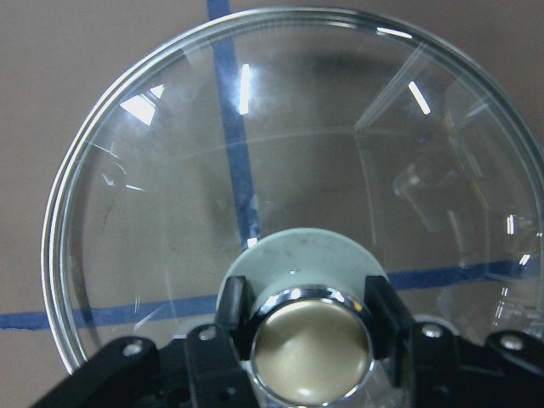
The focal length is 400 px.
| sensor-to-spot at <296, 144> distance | 19.2 centimetres |
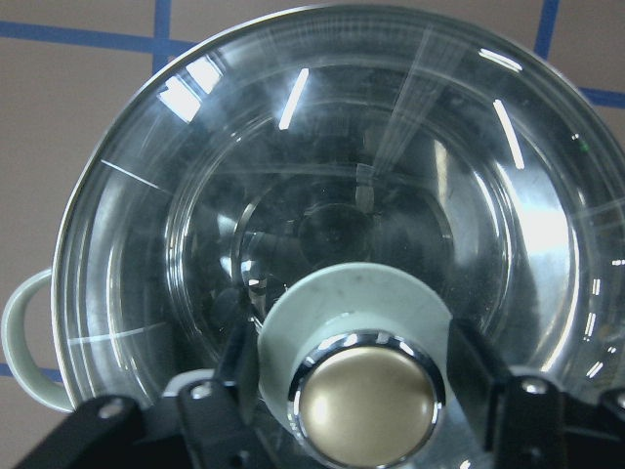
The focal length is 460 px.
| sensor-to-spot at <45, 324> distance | 32.8 centimetres |
